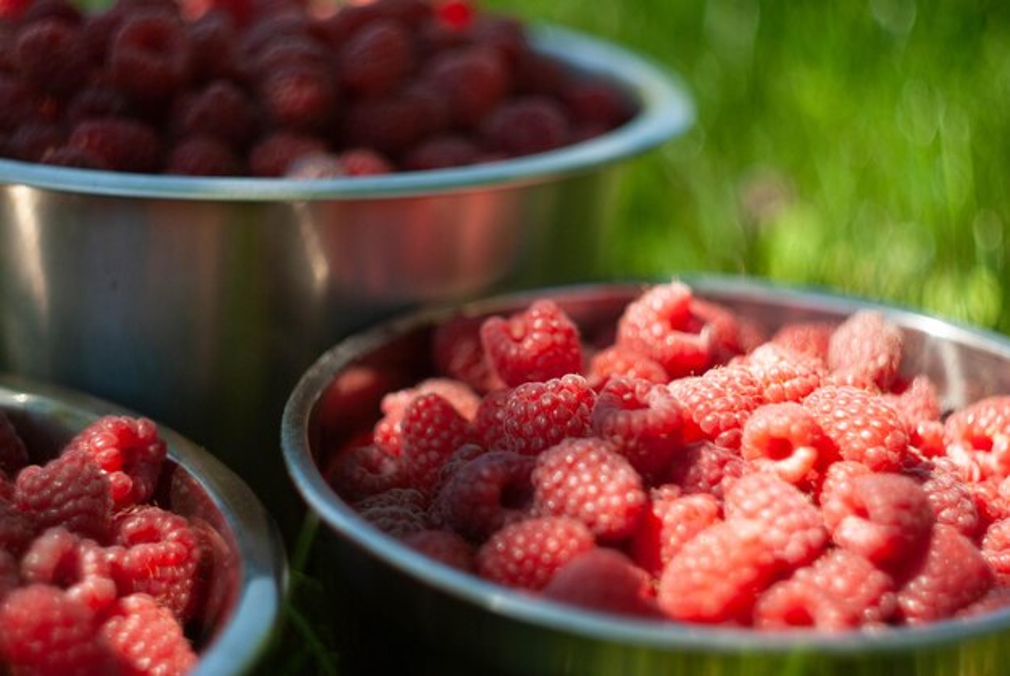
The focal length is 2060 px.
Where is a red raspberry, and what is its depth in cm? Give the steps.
Position in the image: (830, 596)
Edge pixels: (754, 609), (893, 584)
Apparent size = sqrt((893 - 754)^2 + (609 - 584)^2) = 141 px
Physical size ≈ 2.1 cm
Depth = focal length * physical size / apparent size = 2060 * 2.1 / 141 = 30.7 cm
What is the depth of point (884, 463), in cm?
33.2
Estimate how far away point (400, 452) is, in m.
0.359
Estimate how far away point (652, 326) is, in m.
0.384
